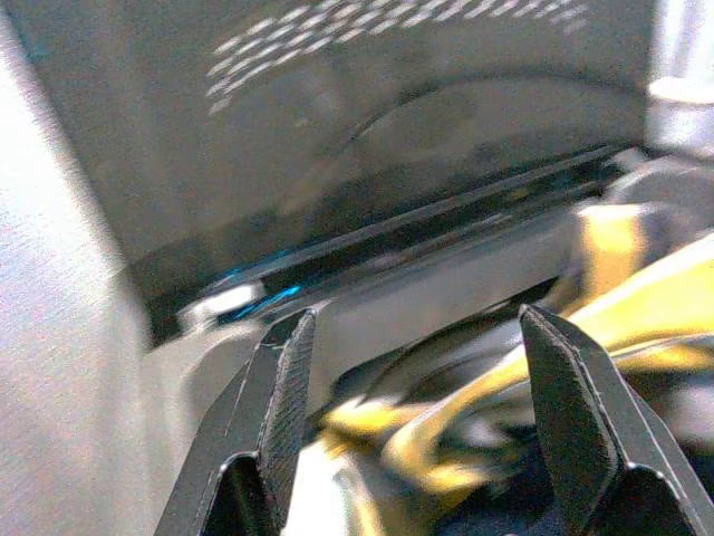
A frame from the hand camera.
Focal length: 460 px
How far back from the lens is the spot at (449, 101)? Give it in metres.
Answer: 0.315m
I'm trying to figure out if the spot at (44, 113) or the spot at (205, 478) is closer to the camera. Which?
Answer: the spot at (205, 478)
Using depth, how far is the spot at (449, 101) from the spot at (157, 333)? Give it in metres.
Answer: 0.239m
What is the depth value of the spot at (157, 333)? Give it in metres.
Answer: 0.256m
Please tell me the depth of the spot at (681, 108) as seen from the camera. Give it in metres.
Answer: 0.394m
